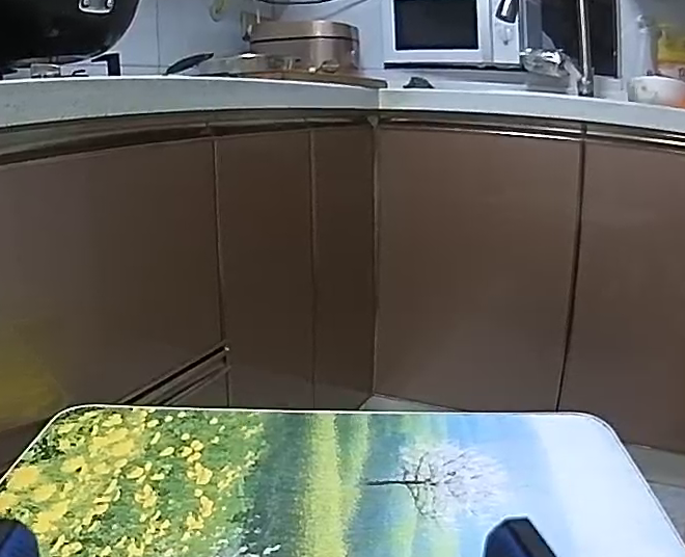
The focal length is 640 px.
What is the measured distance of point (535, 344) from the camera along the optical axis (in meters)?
1.331

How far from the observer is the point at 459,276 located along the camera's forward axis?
4.497ft

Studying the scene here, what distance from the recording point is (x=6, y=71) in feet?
2.863

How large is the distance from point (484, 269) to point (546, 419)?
746 mm

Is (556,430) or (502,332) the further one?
(502,332)

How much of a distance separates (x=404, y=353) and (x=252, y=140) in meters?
0.715

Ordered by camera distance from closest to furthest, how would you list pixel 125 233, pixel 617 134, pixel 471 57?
1. pixel 125 233
2. pixel 617 134
3. pixel 471 57

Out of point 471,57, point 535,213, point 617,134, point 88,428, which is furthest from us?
point 471,57

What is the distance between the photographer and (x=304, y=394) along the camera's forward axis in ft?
3.874

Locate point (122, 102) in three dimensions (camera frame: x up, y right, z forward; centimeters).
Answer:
(19.9, -23.6, 65.7)

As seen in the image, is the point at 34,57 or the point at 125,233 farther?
the point at 34,57

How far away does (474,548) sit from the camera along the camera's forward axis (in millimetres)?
431

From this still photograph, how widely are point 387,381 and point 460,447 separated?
936 mm

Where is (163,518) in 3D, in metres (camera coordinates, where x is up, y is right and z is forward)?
(-0.186, -0.138, 0.459)

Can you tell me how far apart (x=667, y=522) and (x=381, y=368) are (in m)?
1.073

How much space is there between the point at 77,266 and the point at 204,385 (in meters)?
0.307

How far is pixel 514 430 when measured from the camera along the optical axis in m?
0.601

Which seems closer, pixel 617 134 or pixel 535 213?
pixel 617 134

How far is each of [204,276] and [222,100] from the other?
24.2cm

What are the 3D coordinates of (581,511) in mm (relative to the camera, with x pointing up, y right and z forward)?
(-183, 200, 471)

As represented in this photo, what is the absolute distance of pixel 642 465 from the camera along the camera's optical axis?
1265 mm

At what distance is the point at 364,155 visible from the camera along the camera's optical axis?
133.3 cm

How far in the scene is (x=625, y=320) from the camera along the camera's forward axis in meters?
1.235
